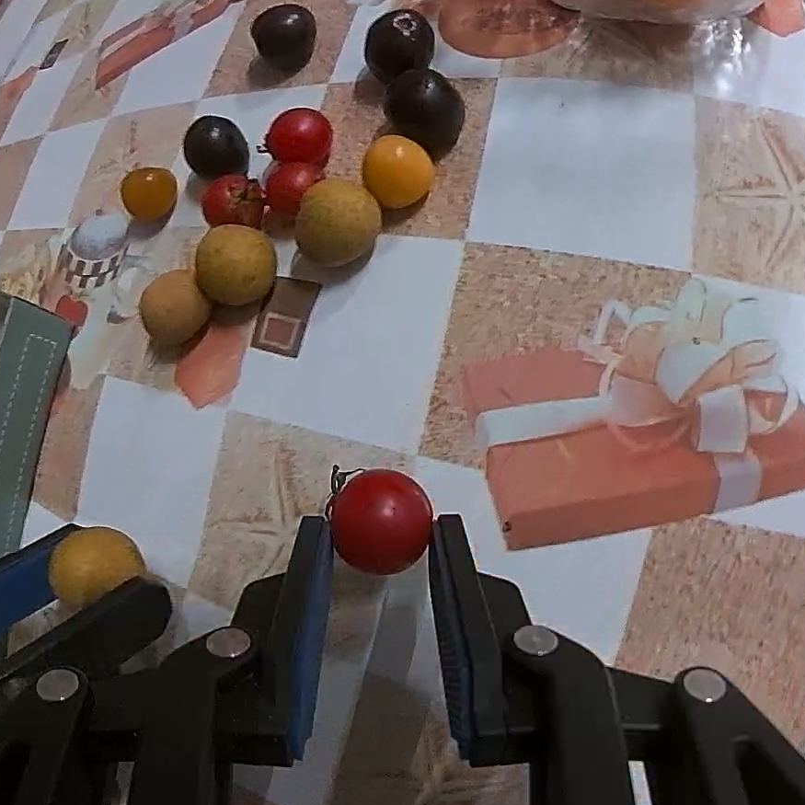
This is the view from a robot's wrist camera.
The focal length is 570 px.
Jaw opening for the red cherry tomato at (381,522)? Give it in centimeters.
roughly 2.4 centimeters
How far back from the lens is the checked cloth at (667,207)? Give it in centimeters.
Estimated at 14.0 centimeters.
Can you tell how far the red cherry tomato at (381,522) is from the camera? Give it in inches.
The red cherry tomato at (381,522) sits about 4.5 inches away.
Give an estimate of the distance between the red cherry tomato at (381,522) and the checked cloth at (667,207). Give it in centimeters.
It's about 11.7 centimeters.
